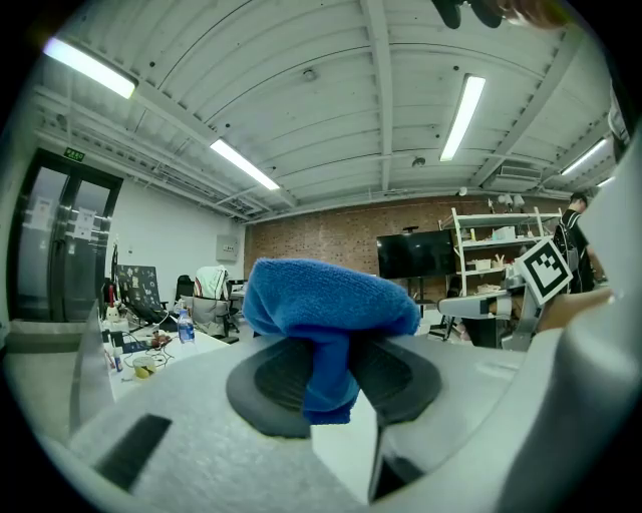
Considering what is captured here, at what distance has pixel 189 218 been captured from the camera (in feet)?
8.263

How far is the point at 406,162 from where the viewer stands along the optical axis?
2.183 metres

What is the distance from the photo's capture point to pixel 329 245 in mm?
3130

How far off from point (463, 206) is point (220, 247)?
213.74 inches

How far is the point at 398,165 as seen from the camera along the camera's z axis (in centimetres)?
228.3

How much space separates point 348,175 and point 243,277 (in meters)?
3.477

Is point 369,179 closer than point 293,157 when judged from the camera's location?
No

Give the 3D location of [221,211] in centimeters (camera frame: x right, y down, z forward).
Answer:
(-261.2, -104.3, 328.5)

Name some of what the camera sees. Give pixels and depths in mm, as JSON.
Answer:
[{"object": "cloth", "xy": [327, 321], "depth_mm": 81}]

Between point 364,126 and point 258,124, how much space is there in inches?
51.64

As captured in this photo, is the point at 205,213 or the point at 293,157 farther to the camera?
the point at 205,213

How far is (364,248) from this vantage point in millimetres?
2919

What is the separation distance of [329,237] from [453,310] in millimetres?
3028

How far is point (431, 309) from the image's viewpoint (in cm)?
234.2

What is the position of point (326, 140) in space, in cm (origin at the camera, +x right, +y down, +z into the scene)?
(0.7, -154.3, 179.4)

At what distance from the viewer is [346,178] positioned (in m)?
2.739

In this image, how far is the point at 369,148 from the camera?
193.2 centimetres

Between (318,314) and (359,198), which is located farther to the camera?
(359,198)
